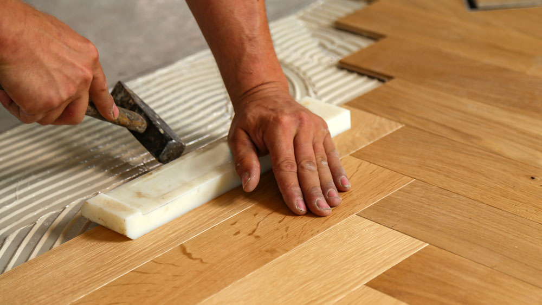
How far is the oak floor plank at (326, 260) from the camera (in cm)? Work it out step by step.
Edge pixels: (198, 304), (425, 244)
Actual size ≈ 23.6 cm
Apparent size = √((425 − 198)² + (304 − 244)²) = 235 px
Focal length ≈ 1110 px
Distance from the camera = focal length × actual size / apparent size = 1110 × 23.6 / 235 = 111.5 cm
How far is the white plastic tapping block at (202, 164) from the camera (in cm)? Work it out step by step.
Edge pixels: (100, 225), (349, 110)
Actual size ≈ 29.8 cm
Apparent size = √((349 − 100)² + (225 − 110)²) = 274 px
Distance from the camera = focal length × actual size / apparent size = 1110 × 29.8 / 274 = 120.7 cm
